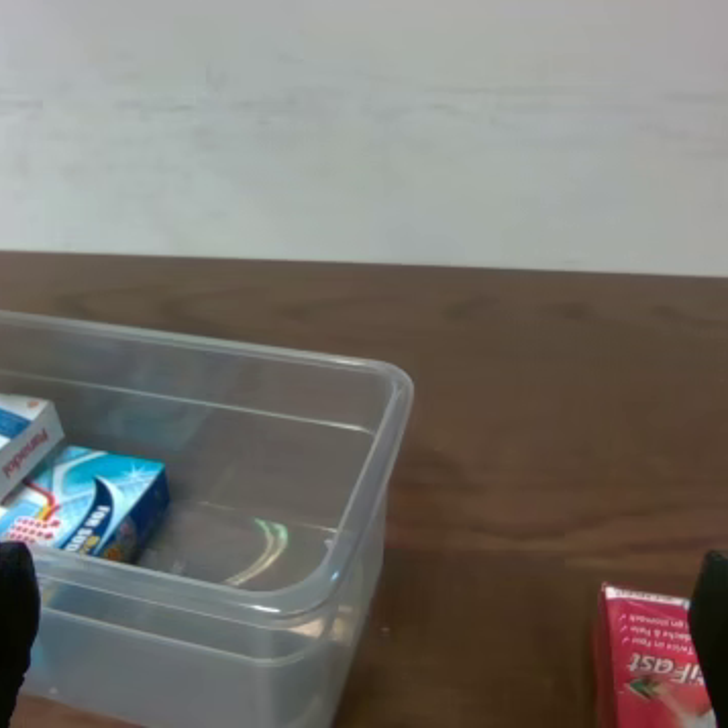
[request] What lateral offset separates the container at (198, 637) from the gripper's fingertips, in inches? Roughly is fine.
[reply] 2 to the left
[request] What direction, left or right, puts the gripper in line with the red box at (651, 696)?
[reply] right
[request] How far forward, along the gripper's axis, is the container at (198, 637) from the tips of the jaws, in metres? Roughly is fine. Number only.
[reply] 0.07
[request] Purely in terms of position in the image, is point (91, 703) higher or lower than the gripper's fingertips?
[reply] Lower
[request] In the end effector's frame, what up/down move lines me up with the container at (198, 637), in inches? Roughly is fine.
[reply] 3 down
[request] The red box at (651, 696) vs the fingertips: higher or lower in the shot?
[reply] Lower
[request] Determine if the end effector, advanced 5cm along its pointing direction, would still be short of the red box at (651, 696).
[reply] Yes
